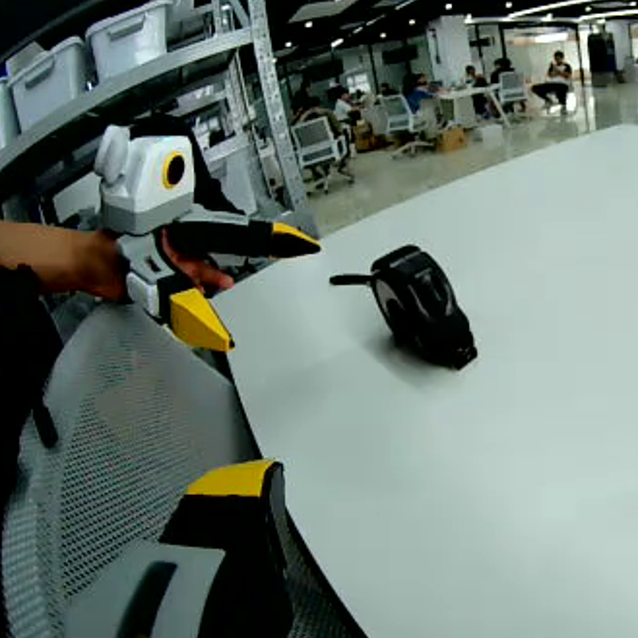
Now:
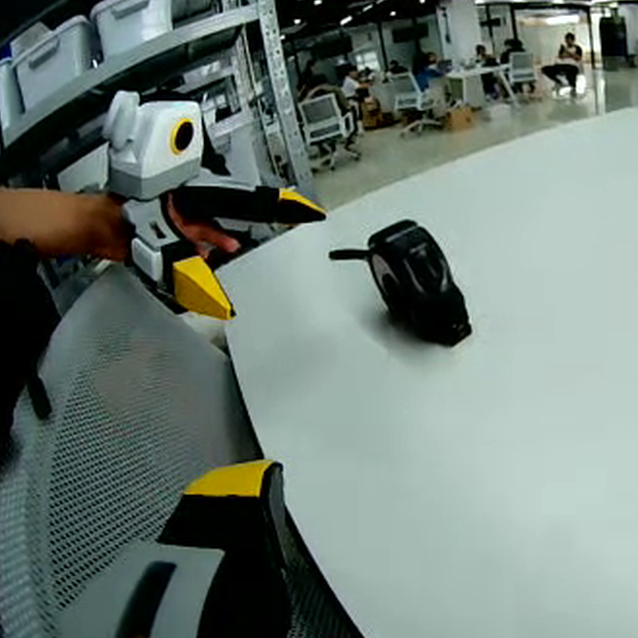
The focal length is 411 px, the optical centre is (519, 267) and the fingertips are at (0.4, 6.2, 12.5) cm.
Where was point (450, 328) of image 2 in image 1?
[456, 352]
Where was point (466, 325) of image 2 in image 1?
[471, 349]
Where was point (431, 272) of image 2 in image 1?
[436, 296]
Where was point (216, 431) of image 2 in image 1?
[222, 455]
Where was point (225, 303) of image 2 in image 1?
[224, 334]
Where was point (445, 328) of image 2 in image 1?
[450, 352]
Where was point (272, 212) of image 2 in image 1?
[267, 245]
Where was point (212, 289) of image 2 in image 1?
[210, 321]
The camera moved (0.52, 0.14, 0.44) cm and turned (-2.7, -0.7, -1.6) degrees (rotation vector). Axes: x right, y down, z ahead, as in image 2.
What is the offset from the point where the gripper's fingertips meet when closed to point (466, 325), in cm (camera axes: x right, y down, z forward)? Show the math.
Match in image 1: (471, 349)
Lens distortion: small
Without the rotation = (471, 349) rotated by (2.7, 0.7, 1.6) degrees = (474, 328)
Shift in x = 474 - 466 = 8 px, too small to triangulate
Estimated depth ~ 32.7 cm
Right of the camera = (x - centre x) * depth / focal length = (466 - 519) * 32.7 / 411 = -4.2 cm
Down from the camera = (y - centre y) * depth / focal length = (325 - 267) * 32.7 / 411 = 4.6 cm
Offset = (right, down, depth) - fingertips = (-4.2, 4.6, 32.7) - (0.4, 6.2, 12.5) = (-4.6, -1.6, 20.2) cm
Would closing now pinch that exact spot? no
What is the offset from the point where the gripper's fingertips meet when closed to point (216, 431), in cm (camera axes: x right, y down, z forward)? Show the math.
Match in image 1: (222, 455)
Lens distortion: too large to triangulate
Estimated depth ~ 23.3 cm
Right of the camera ~ -23.2 cm
Down from the camera ~ 12.5 cm
Offset = (right, down, depth) - fingertips = (-23.2, 12.5, 23.3) - (0.4, 6.2, 12.5) = (-23.6, 6.3, 10.8) cm
Would closing now pinch that exact spot? no
